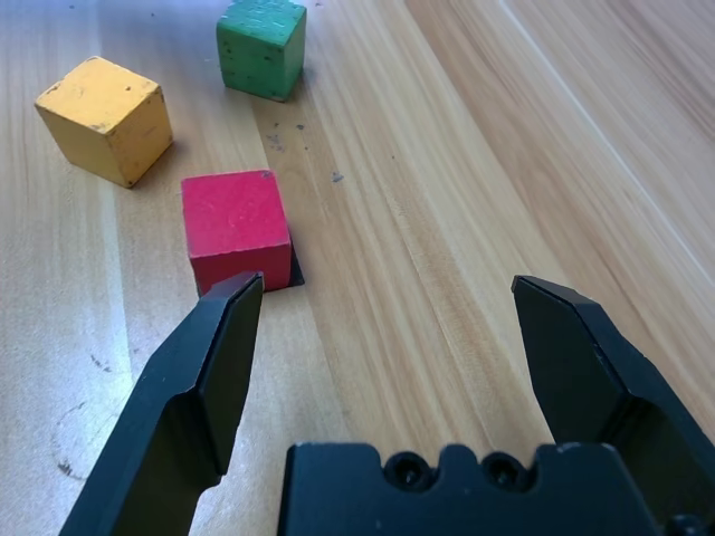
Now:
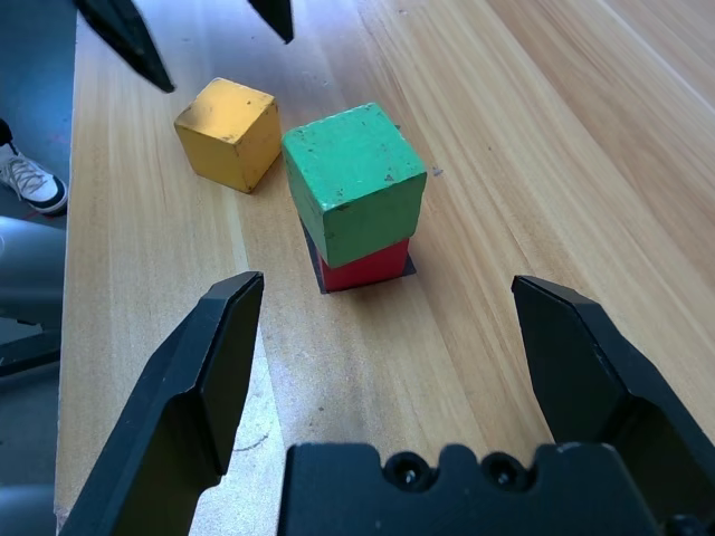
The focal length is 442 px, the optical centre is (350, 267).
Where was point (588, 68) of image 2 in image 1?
[495, 84]
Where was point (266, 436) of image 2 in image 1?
hidden
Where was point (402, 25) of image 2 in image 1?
[317, 20]
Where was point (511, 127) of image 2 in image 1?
[416, 137]
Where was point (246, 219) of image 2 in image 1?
[123, 217]
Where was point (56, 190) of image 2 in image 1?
out of view
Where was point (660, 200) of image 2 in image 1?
[549, 220]
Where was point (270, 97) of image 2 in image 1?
[154, 85]
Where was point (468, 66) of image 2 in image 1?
[380, 70]
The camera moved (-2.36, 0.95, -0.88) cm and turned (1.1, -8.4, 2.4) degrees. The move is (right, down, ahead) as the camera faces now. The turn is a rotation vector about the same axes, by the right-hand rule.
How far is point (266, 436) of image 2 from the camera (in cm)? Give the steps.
Match in image 1: hidden, so can't triangulate
Depth ≈ 18.3 cm
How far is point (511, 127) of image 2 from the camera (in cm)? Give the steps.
Match in image 1: (416, 137)
Lens distortion: small
With the camera's turn undone = (416, 137) rotated by (-1.1, 8.4, -2.4) degrees = (478, 138)
Parallax in x = 478 − 511 = -33 px
Pixels from centre = 478 − 350 = 128 px
Depth = (focal length × move right − pixels from centre × move ahead) ÷ parallax = (442 × (-2.36) − 128 × (-0.88)) ÷ (-33) = (-1043.12 − (-112.64)) ÷ (-33) = -930.48 ÷ (-33) = 28.2 cm
